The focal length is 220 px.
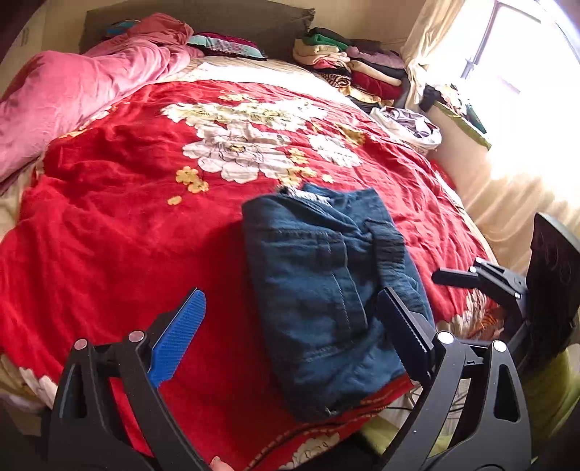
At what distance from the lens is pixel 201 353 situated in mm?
137

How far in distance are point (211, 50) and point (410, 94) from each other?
1624 mm

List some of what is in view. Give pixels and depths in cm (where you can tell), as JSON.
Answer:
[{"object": "pants", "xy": [326, 283], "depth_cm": 16.1}, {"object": "pink quilt", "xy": [73, 94]}, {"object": "red floral bedspread", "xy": [127, 174], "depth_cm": 22.4}, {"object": "bed", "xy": [109, 225], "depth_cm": 17.2}]

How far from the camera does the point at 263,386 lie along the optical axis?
0.438 ft

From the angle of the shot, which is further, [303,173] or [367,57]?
[367,57]

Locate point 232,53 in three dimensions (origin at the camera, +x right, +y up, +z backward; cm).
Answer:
(-40.3, 124.6, -116.4)

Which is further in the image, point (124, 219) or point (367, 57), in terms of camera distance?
point (367, 57)

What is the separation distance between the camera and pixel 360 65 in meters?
1.330

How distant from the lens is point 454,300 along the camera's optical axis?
9.52 inches

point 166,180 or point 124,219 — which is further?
point 166,180

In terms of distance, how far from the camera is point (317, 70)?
1.383m

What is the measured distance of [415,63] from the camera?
1.307m

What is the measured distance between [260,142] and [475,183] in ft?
5.362

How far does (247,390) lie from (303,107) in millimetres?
621

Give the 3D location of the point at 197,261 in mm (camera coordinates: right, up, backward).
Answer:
(-79, -26, -181)

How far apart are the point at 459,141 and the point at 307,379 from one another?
6.279 ft

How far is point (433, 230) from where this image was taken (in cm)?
32.9

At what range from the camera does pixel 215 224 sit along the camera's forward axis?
0.696ft
